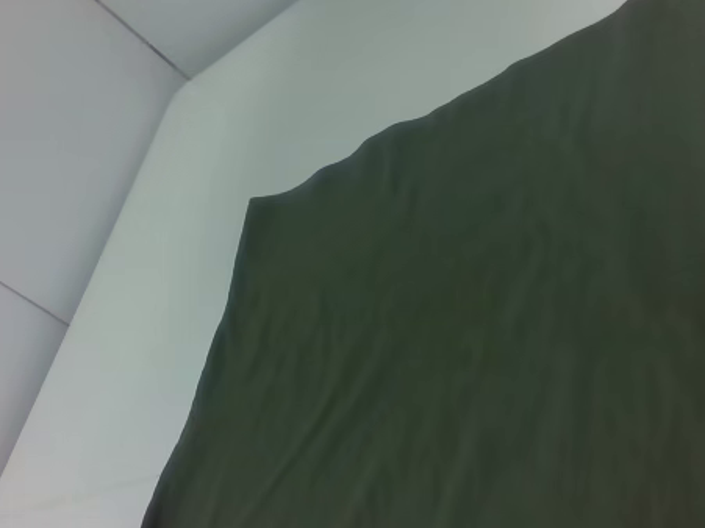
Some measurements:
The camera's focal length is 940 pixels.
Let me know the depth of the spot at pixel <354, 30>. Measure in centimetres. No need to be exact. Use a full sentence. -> The range from the camera to the spot at pixel <354, 30> is 91 centimetres.
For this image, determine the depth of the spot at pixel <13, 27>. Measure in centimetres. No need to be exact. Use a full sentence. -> The spot at pixel <13, 27> lies at roughly 106 centimetres from the camera.
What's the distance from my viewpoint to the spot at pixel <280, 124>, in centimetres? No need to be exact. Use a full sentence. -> The spot at pixel <280, 124> sits 90 centimetres from the camera.
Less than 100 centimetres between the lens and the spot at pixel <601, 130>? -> Yes.
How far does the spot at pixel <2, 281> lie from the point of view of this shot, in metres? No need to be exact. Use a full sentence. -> The spot at pixel <2, 281> lies at roughly 0.98 metres from the camera.
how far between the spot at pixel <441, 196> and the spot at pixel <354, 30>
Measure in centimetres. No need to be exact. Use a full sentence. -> The real-world distance between the spot at pixel <441, 196> and the spot at pixel <354, 30> is approximately 34 centimetres.
